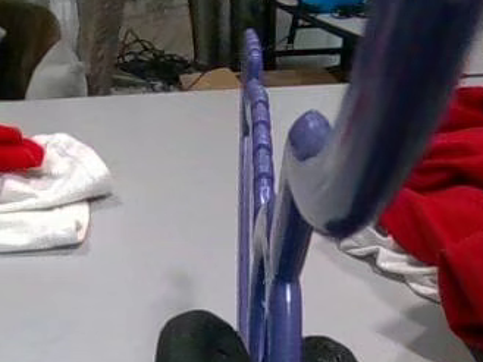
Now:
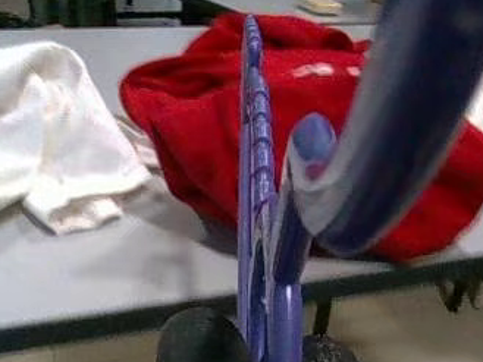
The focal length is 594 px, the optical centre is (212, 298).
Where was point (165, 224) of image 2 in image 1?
[428, 354]
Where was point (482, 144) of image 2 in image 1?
out of view
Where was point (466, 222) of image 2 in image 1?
out of view
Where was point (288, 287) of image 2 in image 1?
on the gripper
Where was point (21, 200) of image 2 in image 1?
hidden
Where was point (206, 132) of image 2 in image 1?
out of view
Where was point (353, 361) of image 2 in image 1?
on the gripper
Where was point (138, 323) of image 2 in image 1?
out of view
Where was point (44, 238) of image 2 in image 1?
out of view
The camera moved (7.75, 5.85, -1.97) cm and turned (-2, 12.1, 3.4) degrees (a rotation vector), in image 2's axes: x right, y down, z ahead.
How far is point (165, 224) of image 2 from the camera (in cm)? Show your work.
In image 1: (428, 354)
Lens distortion: small
Without the rotation = (428, 354) rotated by (2, -12.1, -3.4) degrees = (296, 322)
Shift in x = 296 - 165 = 131 px
Pixels from centre = 296 - 212 = 84 px
Depth = (focal length * move right - pixels from centre * move ahead) / shift = (594 * 7.75 - 84 * (-1.97)) / 131 = (4603.5 - (-165.48)) / 131 = 4768.98 / 131 = 36.4 cm
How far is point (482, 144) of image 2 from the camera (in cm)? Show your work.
In image 1: out of view, so can't triangulate
Depth ~ 32.3 cm
